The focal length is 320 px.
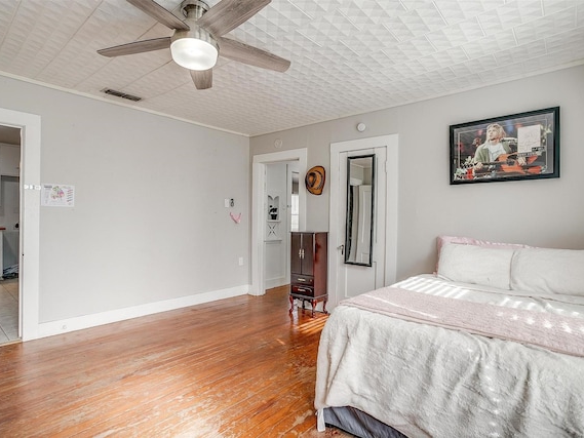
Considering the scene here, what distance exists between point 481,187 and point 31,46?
405cm

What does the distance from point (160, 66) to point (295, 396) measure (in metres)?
2.86

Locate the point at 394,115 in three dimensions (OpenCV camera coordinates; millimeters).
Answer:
(1174, -1187, 3722)

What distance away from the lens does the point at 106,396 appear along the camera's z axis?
2.23 m

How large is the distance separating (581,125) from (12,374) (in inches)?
194

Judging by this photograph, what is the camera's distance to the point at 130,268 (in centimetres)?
390

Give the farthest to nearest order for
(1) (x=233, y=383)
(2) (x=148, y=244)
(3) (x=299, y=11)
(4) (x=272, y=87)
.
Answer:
(2) (x=148, y=244) → (4) (x=272, y=87) → (1) (x=233, y=383) → (3) (x=299, y=11)

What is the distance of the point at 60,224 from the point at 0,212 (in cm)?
436

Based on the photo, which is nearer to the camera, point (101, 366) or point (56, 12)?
point (56, 12)

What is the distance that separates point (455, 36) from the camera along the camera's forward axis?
234cm

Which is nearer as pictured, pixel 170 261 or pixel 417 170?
pixel 417 170

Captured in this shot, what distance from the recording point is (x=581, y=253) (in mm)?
2352

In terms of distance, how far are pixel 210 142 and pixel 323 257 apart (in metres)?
2.35

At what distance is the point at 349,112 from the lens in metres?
4.00

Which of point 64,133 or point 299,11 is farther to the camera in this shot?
point 64,133

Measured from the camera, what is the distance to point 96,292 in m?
3.63

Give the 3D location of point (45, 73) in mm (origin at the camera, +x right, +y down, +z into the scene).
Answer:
(-2291, -1356, 3010)

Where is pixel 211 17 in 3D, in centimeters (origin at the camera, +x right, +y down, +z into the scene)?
(-43, -109, 175)

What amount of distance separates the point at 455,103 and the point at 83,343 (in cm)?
438

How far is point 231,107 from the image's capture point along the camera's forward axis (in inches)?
153

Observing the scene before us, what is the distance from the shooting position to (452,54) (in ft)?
8.54

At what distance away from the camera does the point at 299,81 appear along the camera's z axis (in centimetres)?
312

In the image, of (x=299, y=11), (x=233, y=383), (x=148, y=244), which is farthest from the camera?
(x=148, y=244)
